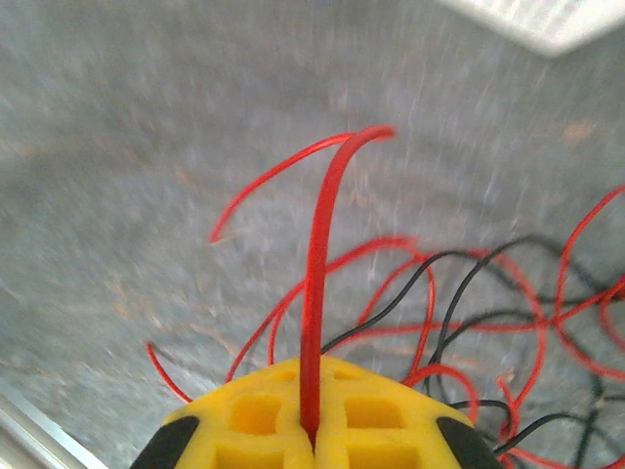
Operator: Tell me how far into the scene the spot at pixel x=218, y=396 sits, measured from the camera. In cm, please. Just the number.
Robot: 7.0
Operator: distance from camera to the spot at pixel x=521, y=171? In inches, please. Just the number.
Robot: 9.8
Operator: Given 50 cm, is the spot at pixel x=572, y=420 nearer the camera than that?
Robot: Yes
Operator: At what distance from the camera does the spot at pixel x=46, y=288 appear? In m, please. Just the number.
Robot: 0.269
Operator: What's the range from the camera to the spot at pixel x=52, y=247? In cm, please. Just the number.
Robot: 27.2
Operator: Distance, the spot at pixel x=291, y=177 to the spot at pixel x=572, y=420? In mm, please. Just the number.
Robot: 231
